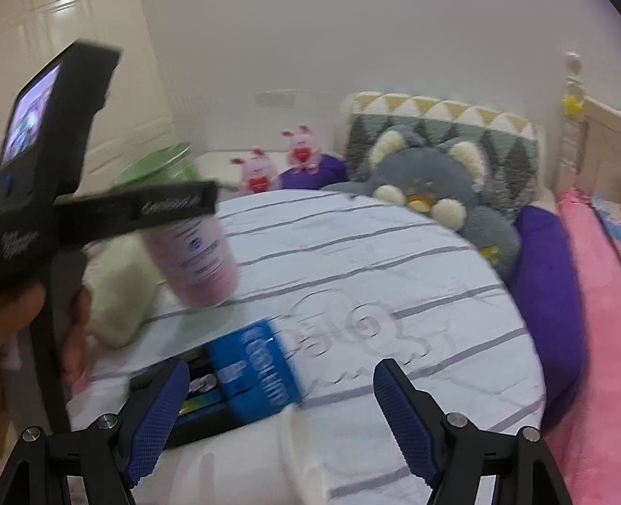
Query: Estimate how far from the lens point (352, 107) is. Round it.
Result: 97 cm.
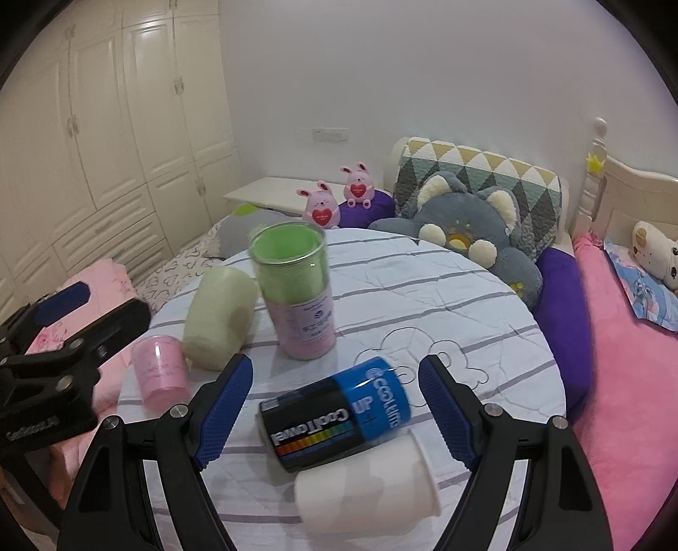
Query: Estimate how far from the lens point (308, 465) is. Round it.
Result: 16 cm.
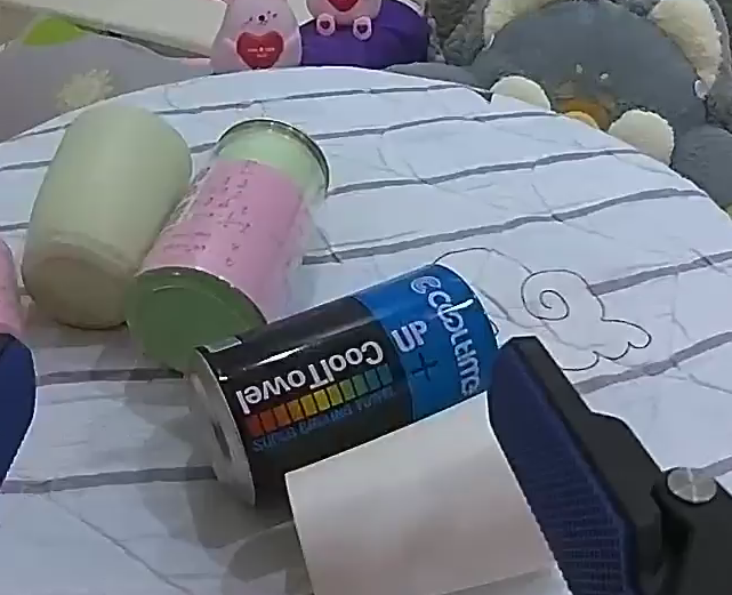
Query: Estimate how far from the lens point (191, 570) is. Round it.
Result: 24 cm.
